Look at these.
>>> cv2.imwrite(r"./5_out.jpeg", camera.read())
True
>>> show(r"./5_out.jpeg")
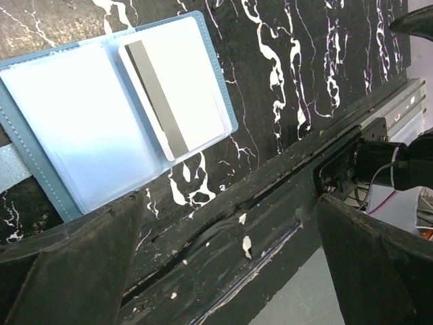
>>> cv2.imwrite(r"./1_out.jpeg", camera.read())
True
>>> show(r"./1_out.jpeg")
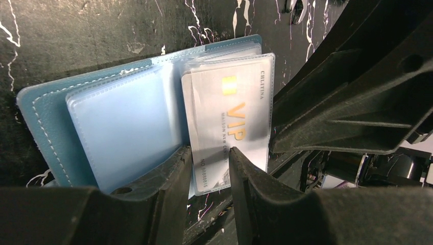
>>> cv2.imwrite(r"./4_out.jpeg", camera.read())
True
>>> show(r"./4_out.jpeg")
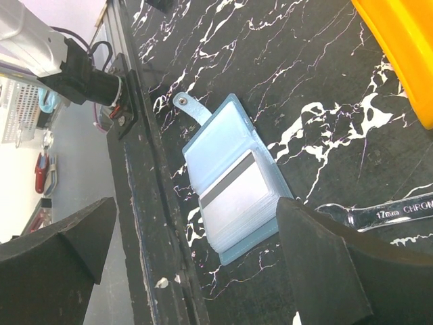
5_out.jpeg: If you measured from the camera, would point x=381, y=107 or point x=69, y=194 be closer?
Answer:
Point x=69, y=194.
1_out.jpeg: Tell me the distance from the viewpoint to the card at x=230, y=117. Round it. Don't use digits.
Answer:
Fourteen centimetres.
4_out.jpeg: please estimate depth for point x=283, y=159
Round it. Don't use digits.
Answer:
Twenty-eight centimetres.
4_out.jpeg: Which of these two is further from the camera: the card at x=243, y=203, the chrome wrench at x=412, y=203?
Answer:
The card.
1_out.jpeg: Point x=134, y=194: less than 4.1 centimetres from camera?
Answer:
Nope.
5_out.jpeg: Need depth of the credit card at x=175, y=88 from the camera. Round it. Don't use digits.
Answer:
Twenty-two centimetres.
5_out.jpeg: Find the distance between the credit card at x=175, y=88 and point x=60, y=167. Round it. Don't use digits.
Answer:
Nine centimetres.
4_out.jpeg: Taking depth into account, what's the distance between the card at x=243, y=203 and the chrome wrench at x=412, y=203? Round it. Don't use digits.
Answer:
Thirteen centimetres.
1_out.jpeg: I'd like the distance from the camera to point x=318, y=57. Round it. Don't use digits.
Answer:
Fourteen centimetres.
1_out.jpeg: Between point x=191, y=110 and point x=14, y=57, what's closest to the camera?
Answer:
Point x=14, y=57.
